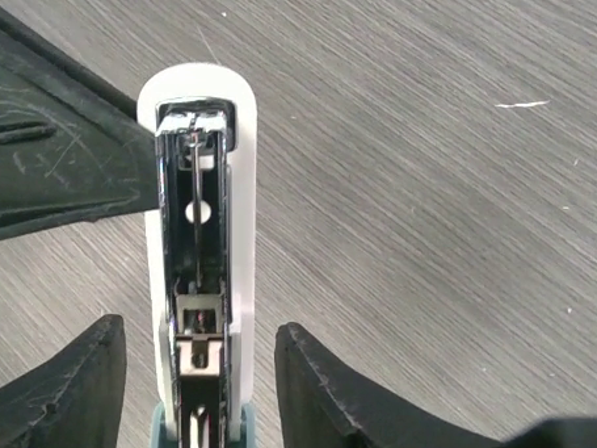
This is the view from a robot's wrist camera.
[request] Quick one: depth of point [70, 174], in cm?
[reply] 13.3 centimetres
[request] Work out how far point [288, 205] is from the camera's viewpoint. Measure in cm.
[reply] 35.8 centimetres
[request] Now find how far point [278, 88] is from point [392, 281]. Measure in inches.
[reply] 5.5 inches
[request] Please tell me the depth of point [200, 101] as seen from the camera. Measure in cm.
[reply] 13.2 centimetres
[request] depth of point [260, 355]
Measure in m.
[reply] 0.351 metres
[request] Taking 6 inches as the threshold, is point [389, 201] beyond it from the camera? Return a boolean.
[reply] true
